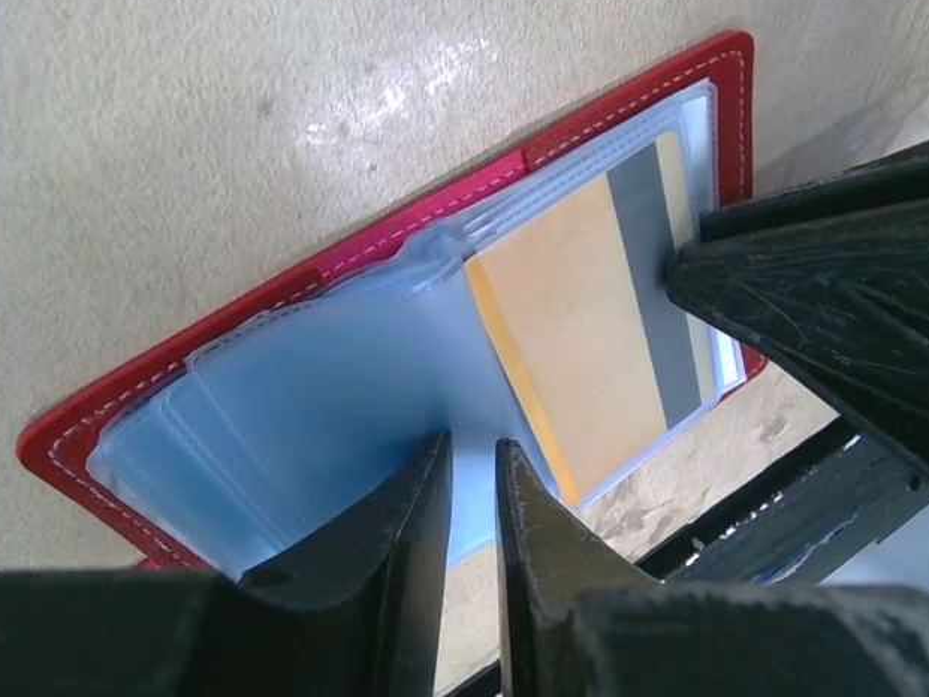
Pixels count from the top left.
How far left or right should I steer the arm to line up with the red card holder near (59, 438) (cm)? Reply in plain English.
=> Centering the tool tip on the red card holder near (59, 438) calls for a sideways translation of 6.9cm to the left.
